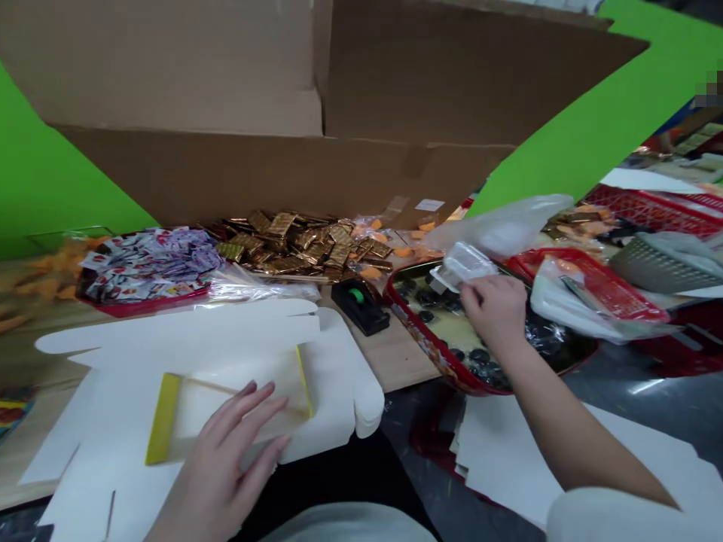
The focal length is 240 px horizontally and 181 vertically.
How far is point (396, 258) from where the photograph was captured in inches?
26.01

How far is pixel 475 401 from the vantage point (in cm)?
47.9

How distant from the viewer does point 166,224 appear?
24.55 inches

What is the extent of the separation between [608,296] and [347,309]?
2.283 ft

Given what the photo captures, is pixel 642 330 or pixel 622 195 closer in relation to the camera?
pixel 642 330

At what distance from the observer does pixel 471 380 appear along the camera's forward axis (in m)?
0.385

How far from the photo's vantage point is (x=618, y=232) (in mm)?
905

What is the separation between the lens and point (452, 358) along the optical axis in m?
0.406

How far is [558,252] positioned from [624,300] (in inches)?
9.07

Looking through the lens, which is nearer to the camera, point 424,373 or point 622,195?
point 424,373

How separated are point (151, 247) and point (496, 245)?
0.796 meters

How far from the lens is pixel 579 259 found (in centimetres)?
72.1

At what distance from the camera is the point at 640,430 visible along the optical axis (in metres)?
0.512

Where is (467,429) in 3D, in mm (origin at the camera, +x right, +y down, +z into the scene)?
(195, 390, 444)

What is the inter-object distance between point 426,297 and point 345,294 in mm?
199

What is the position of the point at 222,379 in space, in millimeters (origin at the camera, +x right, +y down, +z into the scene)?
(-242, 250, 399)

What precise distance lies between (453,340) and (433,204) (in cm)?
47.4

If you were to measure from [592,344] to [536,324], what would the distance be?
97mm

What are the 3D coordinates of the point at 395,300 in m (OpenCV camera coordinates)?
(0.073, 0.084, 0.510)

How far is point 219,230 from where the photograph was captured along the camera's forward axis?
1.972 feet
